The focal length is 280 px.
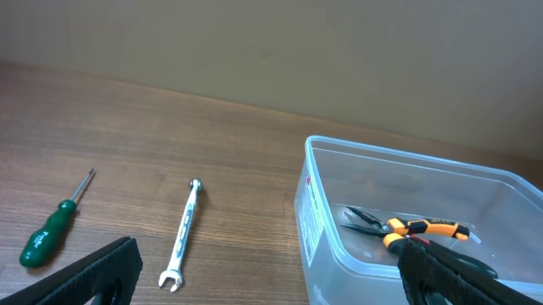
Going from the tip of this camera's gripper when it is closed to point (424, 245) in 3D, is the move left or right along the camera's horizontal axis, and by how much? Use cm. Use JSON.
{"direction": "right", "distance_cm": 4.7}

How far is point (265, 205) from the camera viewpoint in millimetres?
358

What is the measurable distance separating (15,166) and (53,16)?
35.1 centimetres

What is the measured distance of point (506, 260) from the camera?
35.9 centimetres

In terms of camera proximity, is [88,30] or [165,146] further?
[88,30]

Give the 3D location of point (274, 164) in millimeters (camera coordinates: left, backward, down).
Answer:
(-3, -439, 18)

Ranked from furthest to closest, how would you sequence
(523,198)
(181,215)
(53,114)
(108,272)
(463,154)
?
(463,154), (53,114), (523,198), (181,215), (108,272)

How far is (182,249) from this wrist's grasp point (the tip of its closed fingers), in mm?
205

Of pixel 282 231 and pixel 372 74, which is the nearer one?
pixel 282 231

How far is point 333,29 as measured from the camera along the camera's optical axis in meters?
0.53

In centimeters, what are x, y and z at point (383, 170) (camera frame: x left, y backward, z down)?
(-14.6, -36.1, 2.3)

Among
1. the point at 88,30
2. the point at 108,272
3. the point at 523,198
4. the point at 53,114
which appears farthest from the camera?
the point at 88,30

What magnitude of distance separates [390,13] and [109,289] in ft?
1.97

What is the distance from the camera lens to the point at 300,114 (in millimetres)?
632

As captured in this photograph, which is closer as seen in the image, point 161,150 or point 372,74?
point 161,150

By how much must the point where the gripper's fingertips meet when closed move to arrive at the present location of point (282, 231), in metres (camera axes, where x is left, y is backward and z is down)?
(-0.012, -0.231, 0.059)

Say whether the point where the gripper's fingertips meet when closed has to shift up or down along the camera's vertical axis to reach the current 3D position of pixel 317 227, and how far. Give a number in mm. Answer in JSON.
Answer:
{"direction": "down", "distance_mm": 32}

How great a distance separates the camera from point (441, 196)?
15.25 inches

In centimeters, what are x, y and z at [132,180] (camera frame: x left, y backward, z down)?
(17.4, -34.2, 3.3)

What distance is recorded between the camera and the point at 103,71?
1.850 feet

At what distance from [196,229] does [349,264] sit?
17.6 cm

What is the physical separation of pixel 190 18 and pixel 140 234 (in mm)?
414

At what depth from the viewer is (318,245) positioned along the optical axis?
9.45 inches

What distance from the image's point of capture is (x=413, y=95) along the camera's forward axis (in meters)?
0.61

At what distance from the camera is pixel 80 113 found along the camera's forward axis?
440mm

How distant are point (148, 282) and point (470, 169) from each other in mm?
411

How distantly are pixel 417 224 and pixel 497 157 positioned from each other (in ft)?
1.72
